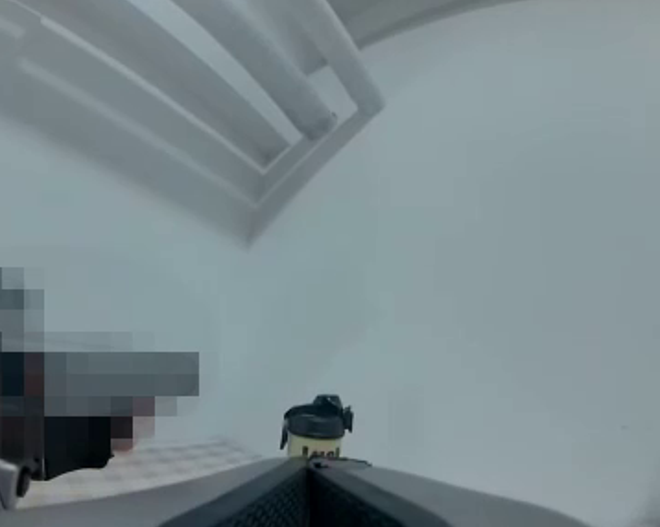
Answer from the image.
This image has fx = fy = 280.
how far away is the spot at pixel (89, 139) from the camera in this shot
60.1 centimetres

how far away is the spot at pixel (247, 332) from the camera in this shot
84.7 centimetres

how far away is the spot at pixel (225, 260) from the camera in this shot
91.1 centimetres

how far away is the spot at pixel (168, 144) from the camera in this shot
81.4 centimetres

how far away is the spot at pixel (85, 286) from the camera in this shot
53.7 centimetres

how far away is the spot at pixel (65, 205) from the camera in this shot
53.0 centimetres

